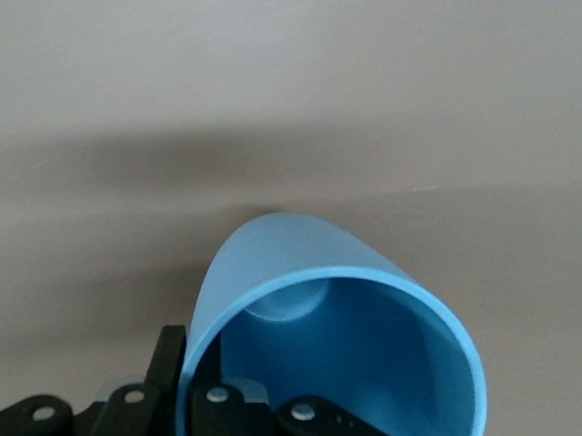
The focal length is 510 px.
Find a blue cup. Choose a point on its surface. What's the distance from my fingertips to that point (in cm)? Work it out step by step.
Where the fingertips would meet: at (188, 356), depth: about 16.4 cm
Blue cup: at (312, 315), depth: about 23.3 cm
Ahead = object depth - fingertip depth = 23.3 - 16.4 = 6.9 cm
Right of the fingertips: about 5.2 cm
Down from the fingertips: about 0.7 cm
Total distance = sqrt(ahead^2 + right^2 + down^2) = sqrt(6.9^2 + 5.2^2 + 0.7^2) = 8.7 cm
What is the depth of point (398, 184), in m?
0.250
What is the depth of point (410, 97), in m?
0.243
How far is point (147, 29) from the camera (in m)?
0.232
